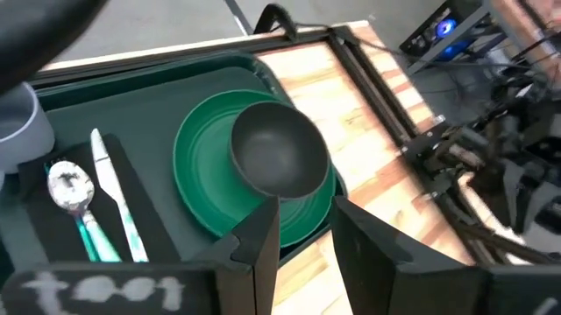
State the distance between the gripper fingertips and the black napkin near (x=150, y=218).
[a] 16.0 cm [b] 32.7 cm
b
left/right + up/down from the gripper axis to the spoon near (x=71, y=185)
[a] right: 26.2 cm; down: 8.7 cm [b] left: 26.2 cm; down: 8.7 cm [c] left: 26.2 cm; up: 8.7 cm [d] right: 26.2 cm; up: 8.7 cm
b
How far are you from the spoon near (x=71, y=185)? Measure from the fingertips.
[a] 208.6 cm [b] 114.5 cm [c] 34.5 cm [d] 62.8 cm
c
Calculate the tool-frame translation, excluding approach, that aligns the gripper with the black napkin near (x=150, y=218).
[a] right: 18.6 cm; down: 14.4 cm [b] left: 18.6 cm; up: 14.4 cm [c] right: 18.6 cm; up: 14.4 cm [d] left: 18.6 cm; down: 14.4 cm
d
